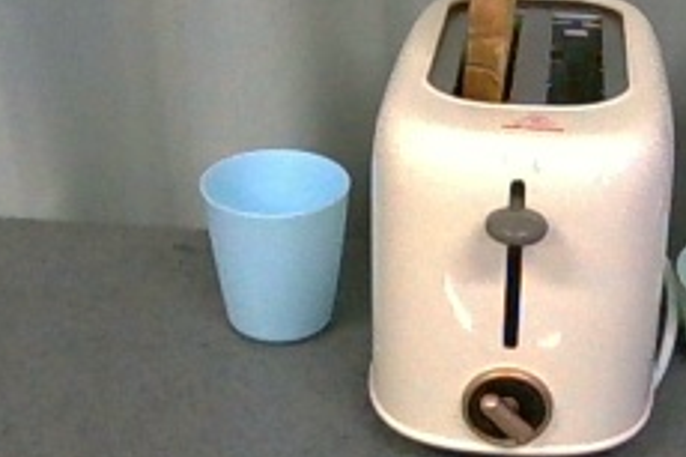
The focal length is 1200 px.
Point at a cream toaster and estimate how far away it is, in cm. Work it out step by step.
Location: (523, 204)
Opposite edges: (374, 224), (666, 224)
Size in pixels = 666 − 374 = 292 px
Actual size ≈ 12.3 cm
Distance from the camera = focal length × actual size / size in pixels = 1200 × 12.3 / 292 = 50.5 cm
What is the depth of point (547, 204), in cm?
47.4
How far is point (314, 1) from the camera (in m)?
0.686
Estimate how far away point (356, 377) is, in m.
0.626
